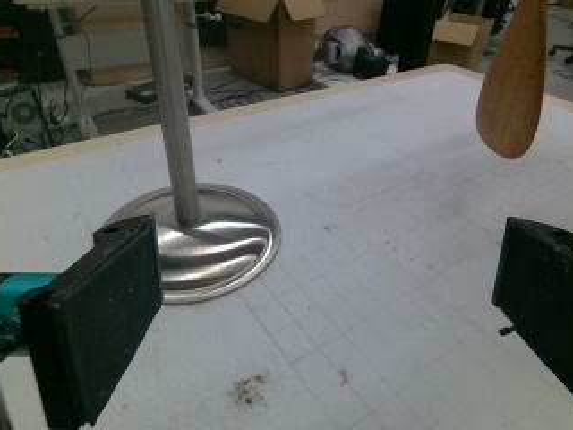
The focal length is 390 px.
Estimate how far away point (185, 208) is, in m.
0.31
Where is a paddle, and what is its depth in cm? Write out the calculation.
Location: (507, 111)
Edges: (488, 71), (542, 82)
Apparent span = sqrt((542 - 488)**2 + (82 - 71)**2) = 55 px
Physical span ~ 4.3 cm
Depth = focal length * physical span / apparent span = 390 * 4.3 / 55 = 30.5 cm
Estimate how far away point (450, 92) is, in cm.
62.7
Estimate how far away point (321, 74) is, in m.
2.48
